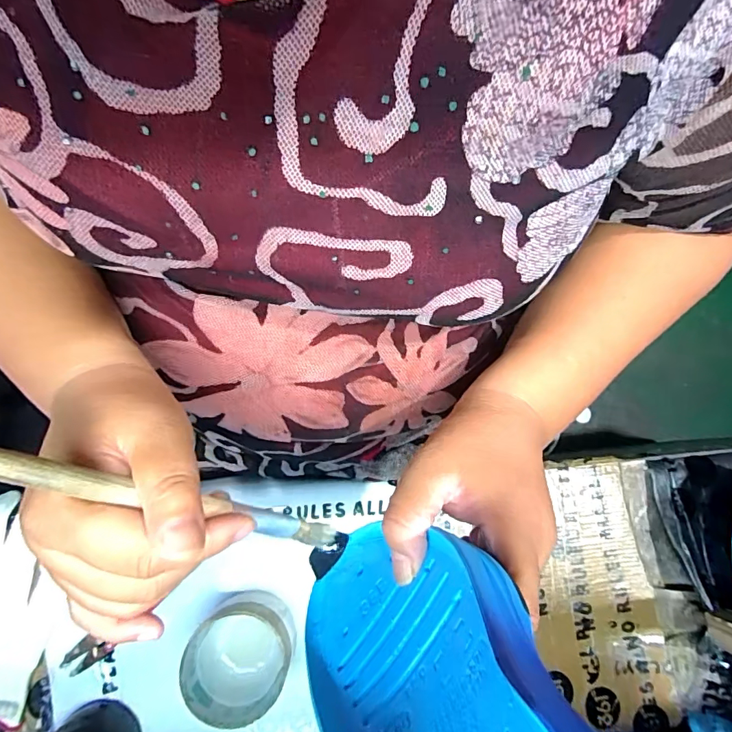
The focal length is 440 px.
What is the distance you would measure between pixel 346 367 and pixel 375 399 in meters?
0.033

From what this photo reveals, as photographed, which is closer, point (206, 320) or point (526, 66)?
point (526, 66)

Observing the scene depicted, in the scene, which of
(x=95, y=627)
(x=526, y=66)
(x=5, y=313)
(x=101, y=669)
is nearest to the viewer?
(x=526, y=66)

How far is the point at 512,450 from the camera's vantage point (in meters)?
0.215

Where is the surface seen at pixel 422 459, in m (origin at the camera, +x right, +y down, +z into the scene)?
(0.029, 0.047, 0.222)

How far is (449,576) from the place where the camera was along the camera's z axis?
18.5cm

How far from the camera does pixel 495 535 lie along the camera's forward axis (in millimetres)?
189

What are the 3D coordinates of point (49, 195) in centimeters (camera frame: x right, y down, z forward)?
(-13.0, -7.0, 18.7)

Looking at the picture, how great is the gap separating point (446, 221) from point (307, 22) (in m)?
0.077

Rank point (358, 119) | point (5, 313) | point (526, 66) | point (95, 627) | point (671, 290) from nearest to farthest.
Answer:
point (526, 66) < point (358, 119) < point (95, 627) < point (5, 313) < point (671, 290)

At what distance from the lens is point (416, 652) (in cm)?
17.5

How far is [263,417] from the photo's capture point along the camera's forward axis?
0.293 m

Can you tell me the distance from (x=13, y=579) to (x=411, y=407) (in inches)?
15.58

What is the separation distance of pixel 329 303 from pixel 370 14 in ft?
0.366

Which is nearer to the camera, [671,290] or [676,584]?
[671,290]

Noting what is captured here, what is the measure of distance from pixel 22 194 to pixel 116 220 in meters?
0.046

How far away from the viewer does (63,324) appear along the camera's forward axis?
22.5 centimetres

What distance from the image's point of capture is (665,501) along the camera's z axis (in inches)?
17.12

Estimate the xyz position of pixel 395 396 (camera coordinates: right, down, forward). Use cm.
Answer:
(2.0, 2.0, 28.8)

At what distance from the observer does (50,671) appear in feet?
1.281

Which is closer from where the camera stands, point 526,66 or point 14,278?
point 526,66

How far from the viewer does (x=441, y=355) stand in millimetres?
286

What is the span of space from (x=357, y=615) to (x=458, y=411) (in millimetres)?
115
